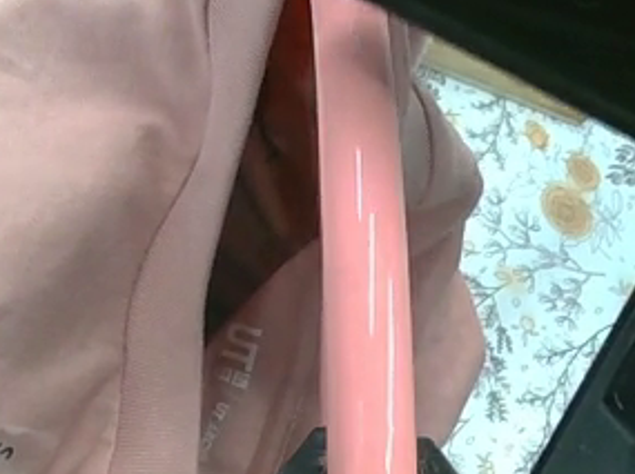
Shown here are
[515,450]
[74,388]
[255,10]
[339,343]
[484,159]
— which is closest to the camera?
[339,343]

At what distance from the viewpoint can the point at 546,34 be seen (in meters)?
0.115

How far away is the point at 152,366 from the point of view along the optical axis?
20.4 cm

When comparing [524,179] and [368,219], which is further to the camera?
[524,179]

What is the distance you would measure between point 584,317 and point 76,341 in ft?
1.230

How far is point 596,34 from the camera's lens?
0.114 m

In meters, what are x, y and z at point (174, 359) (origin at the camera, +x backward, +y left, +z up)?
(-0.204, 0.033, -0.029)

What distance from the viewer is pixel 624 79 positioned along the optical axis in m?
0.115

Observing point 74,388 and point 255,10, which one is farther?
point 74,388

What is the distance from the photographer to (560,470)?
44.3 centimetres

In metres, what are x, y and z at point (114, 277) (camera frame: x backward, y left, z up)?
(-0.198, 0.045, -0.009)

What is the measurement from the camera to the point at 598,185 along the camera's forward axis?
1.872ft

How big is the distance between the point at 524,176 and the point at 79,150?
1.305 ft

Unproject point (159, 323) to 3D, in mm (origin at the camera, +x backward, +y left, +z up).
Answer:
(-202, 36, -20)

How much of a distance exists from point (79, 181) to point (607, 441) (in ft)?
1.215

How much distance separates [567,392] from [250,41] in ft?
1.162

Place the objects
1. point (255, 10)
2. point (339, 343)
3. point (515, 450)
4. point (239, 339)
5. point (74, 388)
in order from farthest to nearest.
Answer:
point (515, 450)
point (239, 339)
point (74, 388)
point (255, 10)
point (339, 343)

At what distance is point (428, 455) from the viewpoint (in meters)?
0.123

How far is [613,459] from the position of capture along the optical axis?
0.462 metres

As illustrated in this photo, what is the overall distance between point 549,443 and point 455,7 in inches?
14.88

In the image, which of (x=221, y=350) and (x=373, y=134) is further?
(x=221, y=350)

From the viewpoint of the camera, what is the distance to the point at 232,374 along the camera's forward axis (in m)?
0.228

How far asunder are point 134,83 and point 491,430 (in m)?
0.308
